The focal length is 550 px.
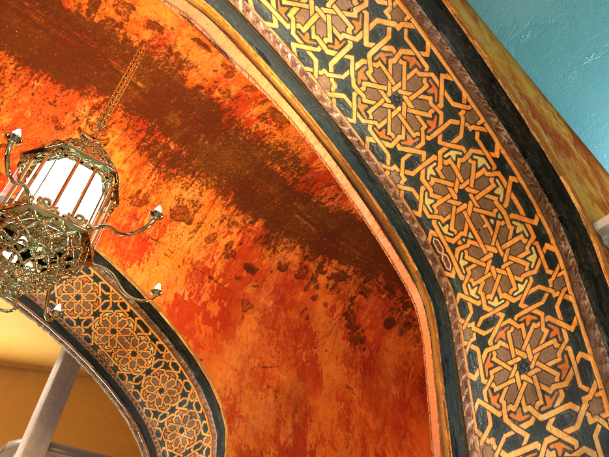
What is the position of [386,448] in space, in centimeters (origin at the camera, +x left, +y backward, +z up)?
(-85, -549, -223)

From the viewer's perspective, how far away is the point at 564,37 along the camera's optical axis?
337 centimetres

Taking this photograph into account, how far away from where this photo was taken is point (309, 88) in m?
3.50

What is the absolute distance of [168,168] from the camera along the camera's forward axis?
16.7ft

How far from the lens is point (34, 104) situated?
4.69 metres

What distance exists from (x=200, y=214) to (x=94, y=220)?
2106 mm

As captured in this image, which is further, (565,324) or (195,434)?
(195,434)

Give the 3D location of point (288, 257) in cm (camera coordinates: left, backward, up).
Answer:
(14, -564, -29)

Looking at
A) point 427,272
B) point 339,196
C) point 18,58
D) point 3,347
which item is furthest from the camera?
point 3,347

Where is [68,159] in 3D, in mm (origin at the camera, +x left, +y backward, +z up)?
(1179, -3219, 344)

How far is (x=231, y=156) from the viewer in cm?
520

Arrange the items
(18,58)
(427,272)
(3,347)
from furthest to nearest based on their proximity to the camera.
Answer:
1. (3,347)
2. (18,58)
3. (427,272)

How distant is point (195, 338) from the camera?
4810mm

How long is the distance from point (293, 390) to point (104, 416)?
381 inches

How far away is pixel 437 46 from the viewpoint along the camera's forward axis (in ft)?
10.1

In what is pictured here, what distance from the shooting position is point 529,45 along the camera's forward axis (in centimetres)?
344

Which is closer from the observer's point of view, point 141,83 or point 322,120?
point 322,120

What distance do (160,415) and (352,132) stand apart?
3.13m

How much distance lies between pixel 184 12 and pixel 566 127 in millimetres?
2539

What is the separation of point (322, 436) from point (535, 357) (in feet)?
9.77

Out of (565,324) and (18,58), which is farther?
(18,58)

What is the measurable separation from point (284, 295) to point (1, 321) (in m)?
7.80

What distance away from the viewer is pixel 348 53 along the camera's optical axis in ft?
10.9
